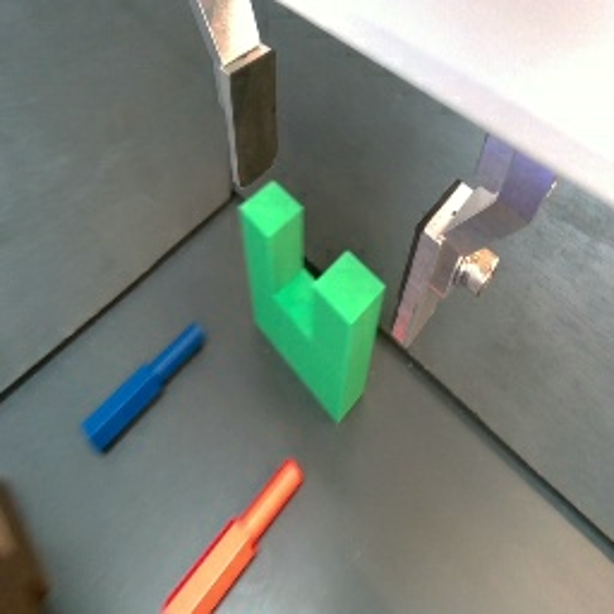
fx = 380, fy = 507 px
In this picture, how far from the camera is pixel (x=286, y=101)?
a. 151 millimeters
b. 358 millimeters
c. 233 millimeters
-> b. 358 millimeters
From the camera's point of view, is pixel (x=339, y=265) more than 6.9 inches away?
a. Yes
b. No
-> a. Yes
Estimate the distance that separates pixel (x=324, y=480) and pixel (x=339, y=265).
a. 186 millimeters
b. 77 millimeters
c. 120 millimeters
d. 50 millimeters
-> c. 120 millimeters
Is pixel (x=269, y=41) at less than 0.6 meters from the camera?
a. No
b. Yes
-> b. Yes
